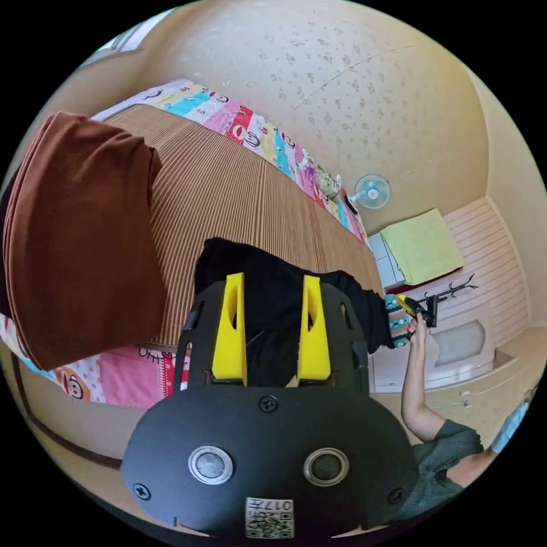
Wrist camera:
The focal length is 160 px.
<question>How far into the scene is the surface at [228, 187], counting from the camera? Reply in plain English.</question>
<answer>Along the camera's viewing axis, the surface at [228, 187] is 0.434 m out.</answer>
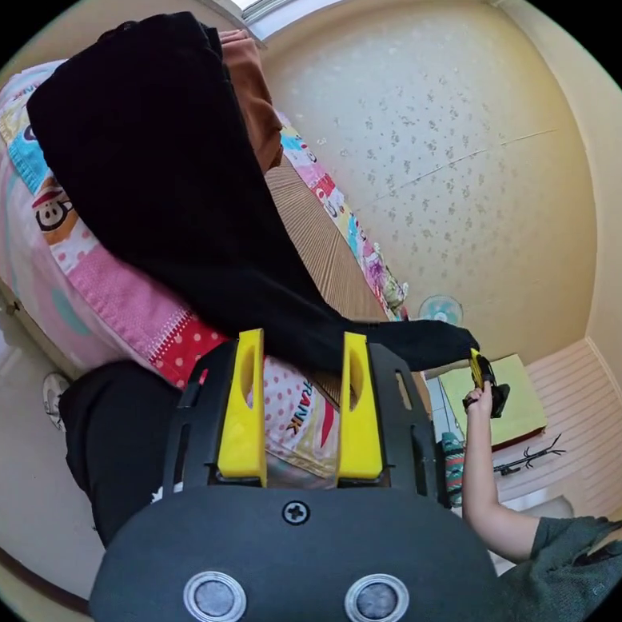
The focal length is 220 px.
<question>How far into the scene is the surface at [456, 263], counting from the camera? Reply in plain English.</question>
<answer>Along the camera's viewing axis, the surface at [456, 263] is 1.578 m out.</answer>
